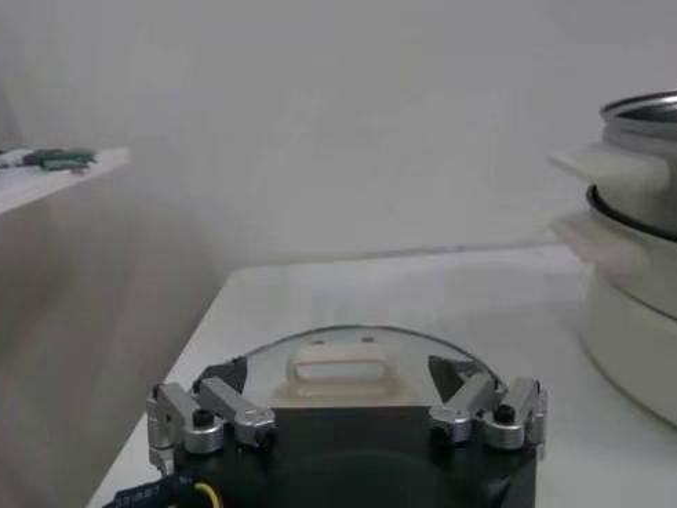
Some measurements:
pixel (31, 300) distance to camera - 756 millimeters
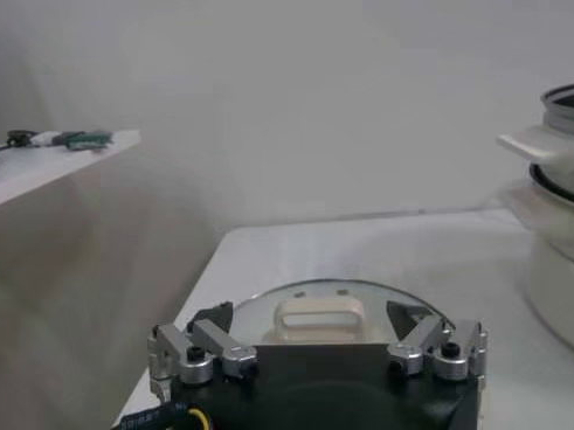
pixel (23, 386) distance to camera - 948 millimeters
